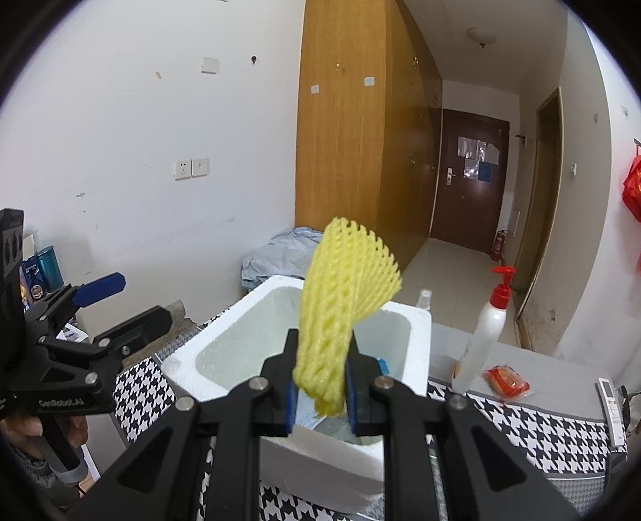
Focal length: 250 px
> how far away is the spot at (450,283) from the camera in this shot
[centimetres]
The spot at (450,283) is at a depth of 223.8cm.
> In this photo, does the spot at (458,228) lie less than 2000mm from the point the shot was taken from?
No
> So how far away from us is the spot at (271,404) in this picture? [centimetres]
The spot at (271,404) is at a depth of 7.2cm.
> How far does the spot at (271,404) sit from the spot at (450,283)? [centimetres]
The actual distance between the spot at (450,283) and the spot at (271,404) is close to 254.0cm.
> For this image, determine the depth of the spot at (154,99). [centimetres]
The camera is separated from the spot at (154,99) by 63.5cm.
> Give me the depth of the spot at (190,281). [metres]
The z-distance from the camera to the spot at (190,281) is 1.106m.
